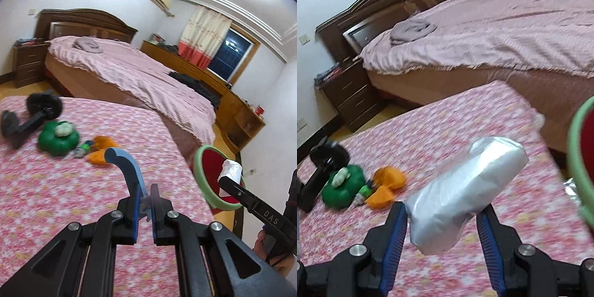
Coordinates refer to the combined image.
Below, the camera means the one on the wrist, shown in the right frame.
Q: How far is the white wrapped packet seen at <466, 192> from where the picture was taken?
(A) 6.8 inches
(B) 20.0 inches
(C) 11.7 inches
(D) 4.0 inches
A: D
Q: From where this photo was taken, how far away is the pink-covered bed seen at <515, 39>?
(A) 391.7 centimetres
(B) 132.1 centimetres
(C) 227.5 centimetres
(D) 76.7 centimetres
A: D
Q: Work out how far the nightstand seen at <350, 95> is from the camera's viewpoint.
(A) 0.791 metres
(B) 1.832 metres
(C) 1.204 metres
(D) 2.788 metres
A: B
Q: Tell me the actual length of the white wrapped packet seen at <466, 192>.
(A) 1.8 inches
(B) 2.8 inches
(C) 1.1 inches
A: B
